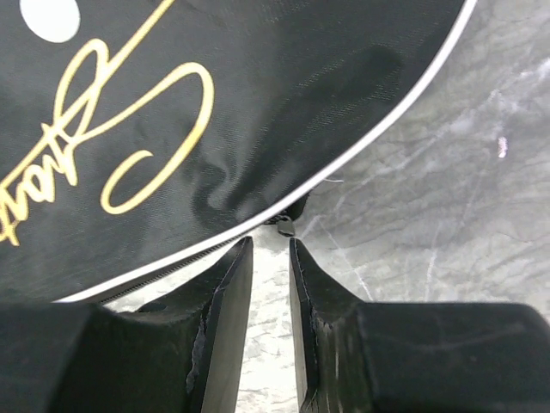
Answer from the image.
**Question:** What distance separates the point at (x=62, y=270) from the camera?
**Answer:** Around 15.4 centimetres.

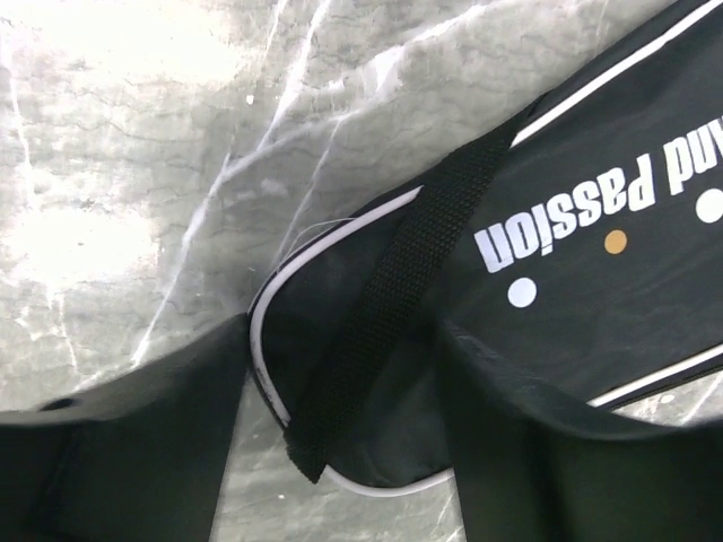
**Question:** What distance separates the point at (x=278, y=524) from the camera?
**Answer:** Around 20.1 centimetres.

